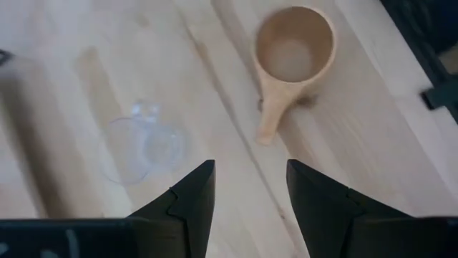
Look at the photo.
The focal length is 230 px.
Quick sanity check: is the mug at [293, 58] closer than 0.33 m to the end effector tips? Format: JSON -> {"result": true}
